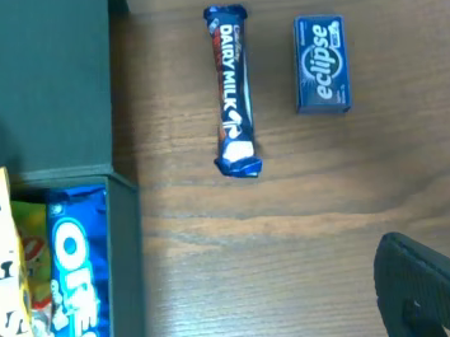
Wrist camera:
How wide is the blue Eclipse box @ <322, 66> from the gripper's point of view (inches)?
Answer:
1.5 inches
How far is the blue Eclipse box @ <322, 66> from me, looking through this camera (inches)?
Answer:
The camera is 12.6 inches from the blue Eclipse box @ <322, 66>.
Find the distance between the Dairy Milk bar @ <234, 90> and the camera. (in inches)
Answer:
12.5 inches or so.
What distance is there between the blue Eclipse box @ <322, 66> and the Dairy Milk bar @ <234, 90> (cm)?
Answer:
Somewhere around 7.1 centimeters.
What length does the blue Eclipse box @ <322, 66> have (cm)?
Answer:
Best guess, 7.9 centimeters.
